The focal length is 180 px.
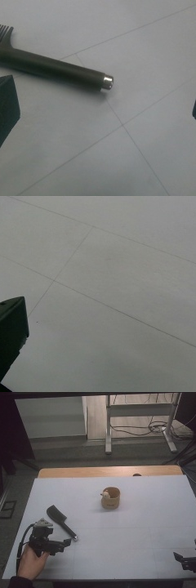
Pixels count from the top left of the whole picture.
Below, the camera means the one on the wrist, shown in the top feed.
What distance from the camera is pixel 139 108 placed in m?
0.190

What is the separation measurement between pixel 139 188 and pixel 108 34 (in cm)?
17.1

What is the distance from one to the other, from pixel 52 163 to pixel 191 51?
0.734ft

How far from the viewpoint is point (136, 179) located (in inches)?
6.41

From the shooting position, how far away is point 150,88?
0.203 m

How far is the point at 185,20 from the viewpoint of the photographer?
0.857 feet

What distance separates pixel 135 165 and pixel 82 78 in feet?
0.319

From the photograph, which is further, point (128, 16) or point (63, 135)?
point (128, 16)

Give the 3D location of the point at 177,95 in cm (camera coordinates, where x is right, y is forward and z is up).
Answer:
(9.3, 20.9, 0.2)

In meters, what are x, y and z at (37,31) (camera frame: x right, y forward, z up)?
(-0.067, 0.194, 0.073)

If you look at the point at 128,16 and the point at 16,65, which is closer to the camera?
the point at 16,65

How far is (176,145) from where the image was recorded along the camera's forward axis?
0.609 feet

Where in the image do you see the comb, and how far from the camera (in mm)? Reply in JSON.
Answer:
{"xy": [23, 57], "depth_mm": 165}

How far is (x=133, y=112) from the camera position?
7.36 inches

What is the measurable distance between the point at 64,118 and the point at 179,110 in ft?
0.423

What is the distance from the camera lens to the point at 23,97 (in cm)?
16.4

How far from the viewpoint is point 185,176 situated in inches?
6.91
